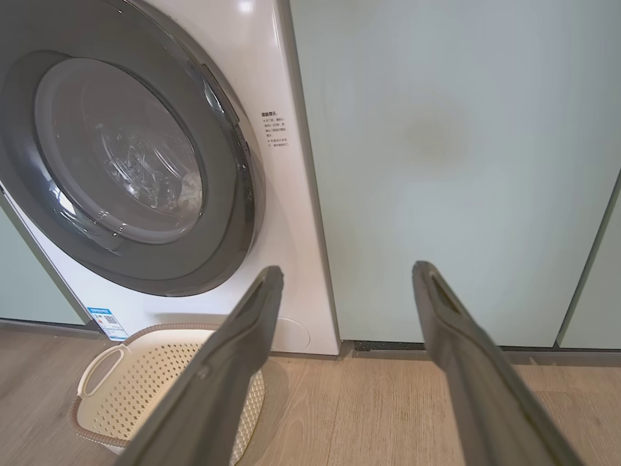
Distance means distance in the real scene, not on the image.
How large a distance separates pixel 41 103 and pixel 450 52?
0.61m

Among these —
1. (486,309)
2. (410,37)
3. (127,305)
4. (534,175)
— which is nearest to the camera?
(410,37)

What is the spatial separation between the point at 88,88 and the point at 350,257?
48.2cm

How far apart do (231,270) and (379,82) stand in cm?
37.5

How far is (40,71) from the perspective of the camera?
19.36 inches

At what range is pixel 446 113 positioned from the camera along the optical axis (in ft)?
1.27

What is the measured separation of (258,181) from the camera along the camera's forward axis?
489 mm

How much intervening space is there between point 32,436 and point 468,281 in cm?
94.3

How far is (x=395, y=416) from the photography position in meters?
0.59

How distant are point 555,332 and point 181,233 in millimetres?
706

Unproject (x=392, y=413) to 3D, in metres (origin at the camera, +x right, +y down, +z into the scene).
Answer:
(0.158, 0.348, 0.596)

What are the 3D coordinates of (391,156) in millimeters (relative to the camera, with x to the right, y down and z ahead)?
(112, -107, 434)

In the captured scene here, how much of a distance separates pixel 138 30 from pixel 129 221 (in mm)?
361

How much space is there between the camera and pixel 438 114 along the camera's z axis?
0.39 meters

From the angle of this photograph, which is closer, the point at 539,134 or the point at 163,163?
the point at 539,134

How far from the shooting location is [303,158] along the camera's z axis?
46.6 cm

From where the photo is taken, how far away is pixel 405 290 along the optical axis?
21.94 inches

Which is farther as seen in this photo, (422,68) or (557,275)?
(557,275)

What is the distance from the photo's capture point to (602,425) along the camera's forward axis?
49.0 cm

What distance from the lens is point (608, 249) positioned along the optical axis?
426mm

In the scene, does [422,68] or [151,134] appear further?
[151,134]

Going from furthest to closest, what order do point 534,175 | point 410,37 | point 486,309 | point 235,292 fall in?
1. point 235,292
2. point 486,309
3. point 534,175
4. point 410,37

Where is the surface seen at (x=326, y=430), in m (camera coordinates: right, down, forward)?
(0.030, 0.372, 0.595)
